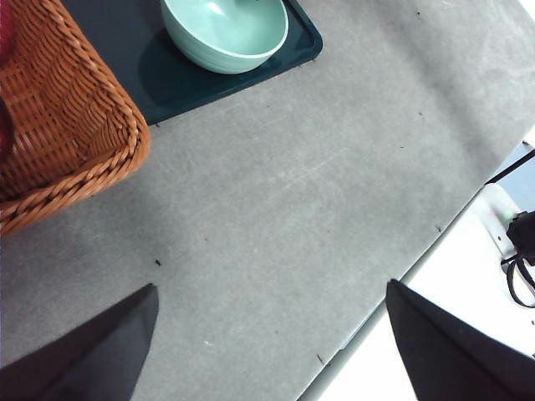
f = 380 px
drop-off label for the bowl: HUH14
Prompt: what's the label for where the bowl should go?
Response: the bowl should go to HUH14.

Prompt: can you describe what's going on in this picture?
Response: a grey tabletop fills most of the view, with a brown woven basket at the left and a pale green bowl on a dark tray near the top. two dark gripper fingers poke in from the bottom, and they don't seem to be holding anything. off the edge of the table on the right there's a white surface and a black cable.

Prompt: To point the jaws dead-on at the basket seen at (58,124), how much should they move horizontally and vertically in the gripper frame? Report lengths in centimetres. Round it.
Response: 16 cm to the left, then 2 cm up.

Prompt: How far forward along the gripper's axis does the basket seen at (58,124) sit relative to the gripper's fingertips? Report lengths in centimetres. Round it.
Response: 19 cm.

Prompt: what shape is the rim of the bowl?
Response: round, like a circle

